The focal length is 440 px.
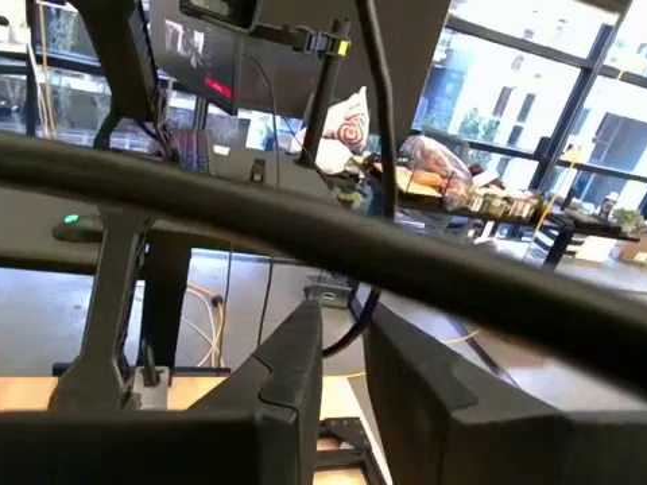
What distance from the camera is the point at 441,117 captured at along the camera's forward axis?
3617mm

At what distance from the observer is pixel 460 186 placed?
218.9cm

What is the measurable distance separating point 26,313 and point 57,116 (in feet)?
4.955

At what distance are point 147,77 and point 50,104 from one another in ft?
9.140

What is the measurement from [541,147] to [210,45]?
3.805 m

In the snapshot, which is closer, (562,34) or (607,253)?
(562,34)

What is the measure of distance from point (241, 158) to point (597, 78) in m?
3.796

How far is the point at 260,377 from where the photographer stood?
0.066 m

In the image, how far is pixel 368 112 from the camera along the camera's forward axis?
10.313 feet

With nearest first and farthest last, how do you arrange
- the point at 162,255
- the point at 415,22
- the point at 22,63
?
the point at 162,255 → the point at 22,63 → the point at 415,22

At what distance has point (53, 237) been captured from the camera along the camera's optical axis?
2.410 feet

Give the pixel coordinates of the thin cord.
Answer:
(360, 326)

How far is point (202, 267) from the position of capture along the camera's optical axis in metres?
2.582

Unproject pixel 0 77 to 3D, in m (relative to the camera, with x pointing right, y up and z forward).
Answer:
(-1.966, 1.006, 2.528)

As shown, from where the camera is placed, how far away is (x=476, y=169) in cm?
238.2

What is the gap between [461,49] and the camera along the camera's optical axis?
3.412 metres

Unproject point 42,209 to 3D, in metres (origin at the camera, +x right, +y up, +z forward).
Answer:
(-0.544, 0.064, 0.810)

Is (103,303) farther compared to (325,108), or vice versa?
(325,108)
